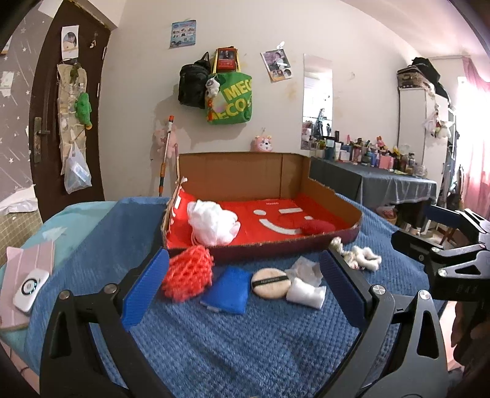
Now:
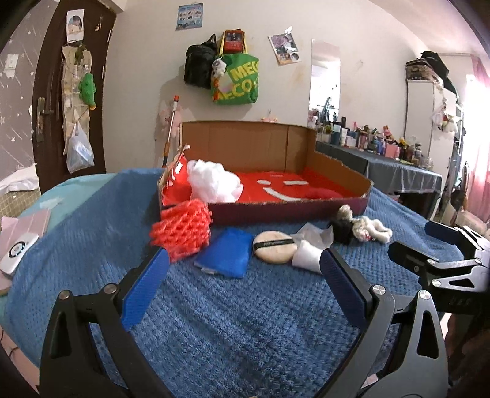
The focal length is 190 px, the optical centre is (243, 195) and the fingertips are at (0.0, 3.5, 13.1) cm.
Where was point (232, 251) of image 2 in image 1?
[233, 290]
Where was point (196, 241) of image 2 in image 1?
[201, 283]
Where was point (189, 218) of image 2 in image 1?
[194, 264]
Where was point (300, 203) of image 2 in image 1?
[294, 240]
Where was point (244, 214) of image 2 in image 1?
[242, 253]
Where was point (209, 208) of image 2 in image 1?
[210, 253]
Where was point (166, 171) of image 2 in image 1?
[167, 212]
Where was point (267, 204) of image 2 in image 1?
[263, 245]
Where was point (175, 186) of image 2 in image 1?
[175, 224]
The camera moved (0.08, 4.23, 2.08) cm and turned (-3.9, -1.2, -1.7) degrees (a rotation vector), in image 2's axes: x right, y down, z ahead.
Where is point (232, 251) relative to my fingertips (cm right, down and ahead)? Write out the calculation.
Same point in image 1: (233, 290)
Lens distortion: too large to triangulate
Depth: about 20.5 cm
Right of the camera: about -1.2 cm
Down from the camera: about 6.3 cm
From the fingertips = (right, down, depth) - fingertips = (-1.2, 6.3, 20.5) - (0.0, 3.5, 13.1) = (-1.2, 2.8, 7.4) cm
Between the fingers? no
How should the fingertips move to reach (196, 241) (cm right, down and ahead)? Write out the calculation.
Same point in image 1: (201, 283)
Lens distortion: too large to triangulate
Depth: about 19.9 cm
Right of the camera: about -5.1 cm
Down from the camera: about 5.0 cm
From the fingertips = (right, down, depth) - fingertips = (-5.1, 5.0, 19.9) - (0.0, 3.5, 13.1) = (-5.1, 1.5, 6.8) cm
Between the fingers? no
